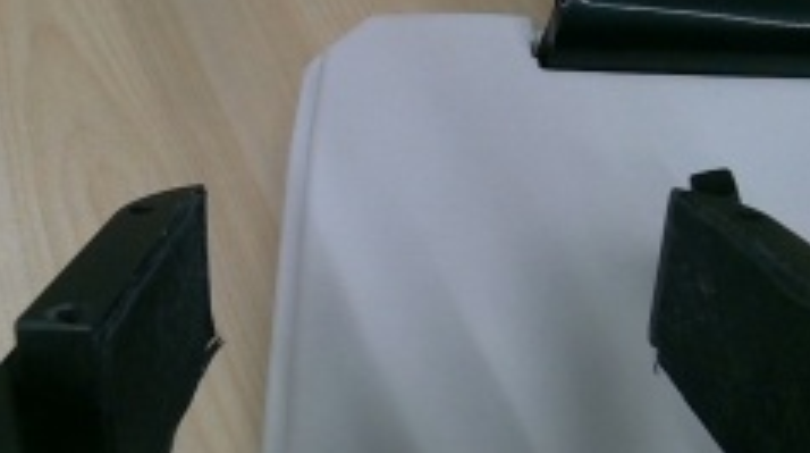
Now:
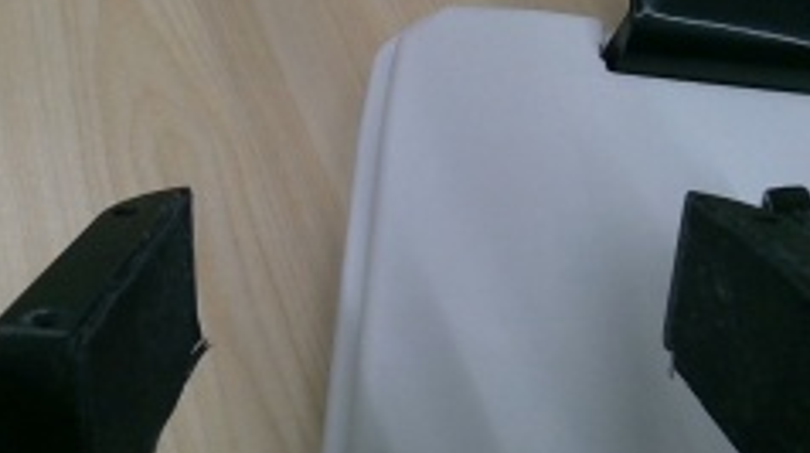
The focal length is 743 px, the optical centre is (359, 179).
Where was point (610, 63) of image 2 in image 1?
[543, 59]
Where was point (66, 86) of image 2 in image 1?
out of view
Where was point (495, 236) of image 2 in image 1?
[428, 247]
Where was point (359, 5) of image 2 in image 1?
[293, 23]
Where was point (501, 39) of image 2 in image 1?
[430, 44]
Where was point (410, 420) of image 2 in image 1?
[342, 447]
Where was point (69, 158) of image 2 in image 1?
[0, 199]
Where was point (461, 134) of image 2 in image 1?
[389, 144]
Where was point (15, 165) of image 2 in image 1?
out of view
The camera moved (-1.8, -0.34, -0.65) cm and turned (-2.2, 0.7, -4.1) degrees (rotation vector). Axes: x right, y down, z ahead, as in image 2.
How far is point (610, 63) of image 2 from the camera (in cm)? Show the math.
In image 1: (543, 59)
Lens distortion: small
Without the rotation = (543, 59) rotated by (2.2, -0.7, 4.1) degrees = (544, 43)
Shift in x = 544 - 610 = -66 px
Pixels from centre = 544 - 359 = 185 px
Depth = (focal length × move right - pixels from centre × move ahead) / shift = (743 × (-1.8) - 185 × (-0.65)) / (-66) = (-1337.4 - (-120.25)) / (-66) = -1217.15 / (-66) = 18.4 cm
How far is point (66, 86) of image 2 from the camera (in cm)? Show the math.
In image 1: out of view, so can't triangulate
Depth by eye ≈ 20.3 cm
